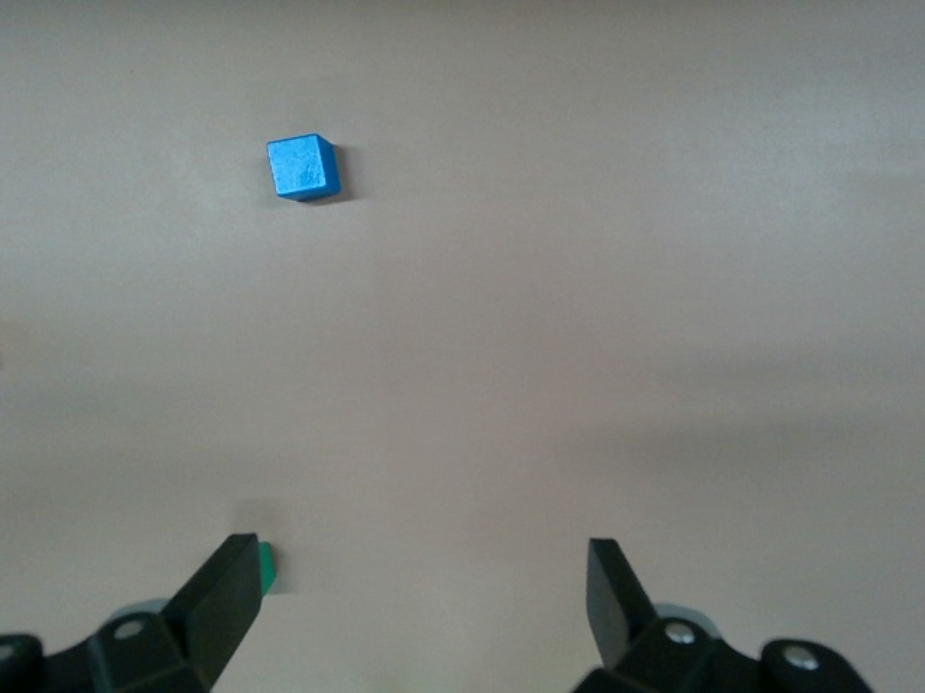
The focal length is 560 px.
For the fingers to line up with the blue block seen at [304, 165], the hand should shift 13.3 centimetres left.
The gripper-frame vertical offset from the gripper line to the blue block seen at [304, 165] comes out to 18.5 centimetres up.
